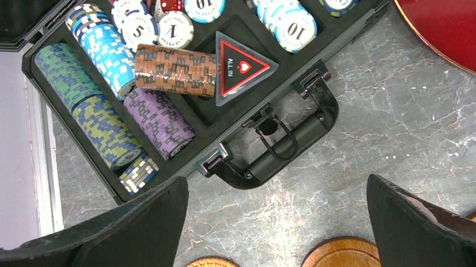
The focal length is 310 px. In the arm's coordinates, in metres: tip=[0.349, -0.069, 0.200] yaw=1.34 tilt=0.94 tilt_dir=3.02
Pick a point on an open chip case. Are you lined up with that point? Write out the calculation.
Open chip case: pixel (204, 123)
Spot straight below the gripper: (305, 170)
Gap right in the image: about -0.094 m
Gap up in the image: about 0.049 m
Image right, in the arm's axes = (cos(yaw), sin(yaw)) = (cos(1.34), sin(1.34)) = (0.229, 0.973)
Image up, in the arm's axes = (-sin(yaw), cos(yaw)) = (-0.973, 0.229)
Move = gap right * image right + gap up * image up = -0.094 * (0.229, 0.973) + 0.049 * (-0.973, 0.229) = (-0.069, -0.080) m
New position = tip + move = (0.349, -0.069) + (-0.069, -0.080) = (0.280, -0.149) m
Distance to move = sqrt((-0.069)^2 + (-0.080)^2) = 0.106 m
Lined up (within 0.02 m)? 0.106 >= 0.02, so no
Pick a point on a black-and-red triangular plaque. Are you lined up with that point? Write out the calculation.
Black-and-red triangular plaque: pixel (245, 68)
Spot straight below the gripper: (305, 170)
Gap right in the image: about -0.050 m
Gap up in the image: about 0.098 m
Image right, in the arm's axes = (cos(yaw), sin(yaw)) = (cos(1.34), sin(1.34)) = (0.229, 0.973)
Image up, in the arm's axes = (-sin(yaw), cos(yaw)) = (-0.973, 0.229)
Move = gap right * image right + gap up * image up = -0.050 * (0.229, 0.973) + 0.098 * (-0.973, 0.229) = (-0.107, -0.026) m
New position = tip + move = (0.349, -0.069) + (-0.107, -0.026) = (0.242, -0.095) m
Distance to move = sqrt((-0.107)^2 + (-0.026)^2) = 0.110 m
Lined up (within 0.02 m)? 0.110 >= 0.02, so no
